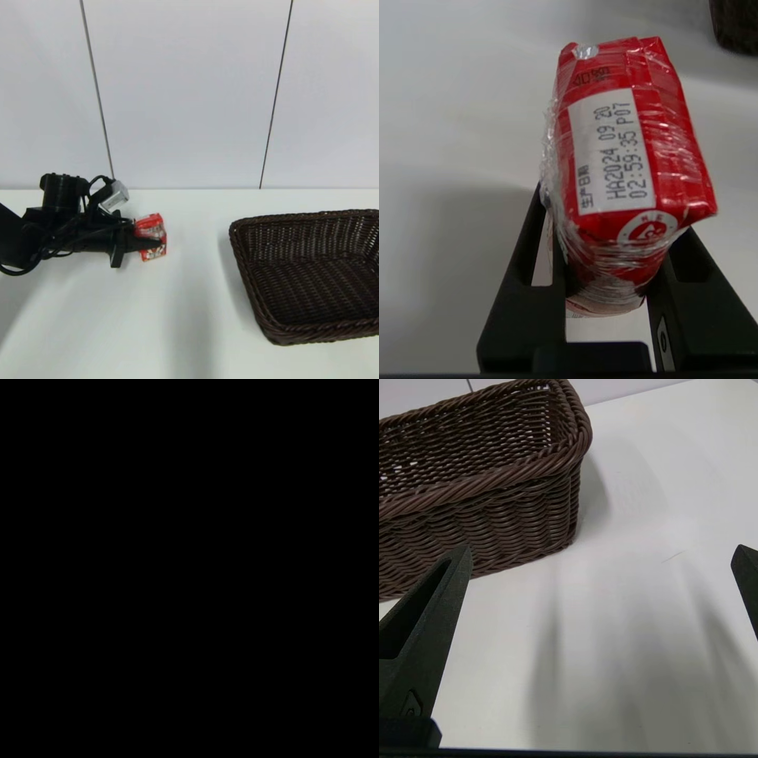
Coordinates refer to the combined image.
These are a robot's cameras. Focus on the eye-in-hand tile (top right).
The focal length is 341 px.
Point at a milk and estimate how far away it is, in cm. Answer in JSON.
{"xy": [626, 158], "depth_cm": 7.9}
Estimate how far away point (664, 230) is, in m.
0.08
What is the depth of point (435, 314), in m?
0.14
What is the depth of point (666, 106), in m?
0.09
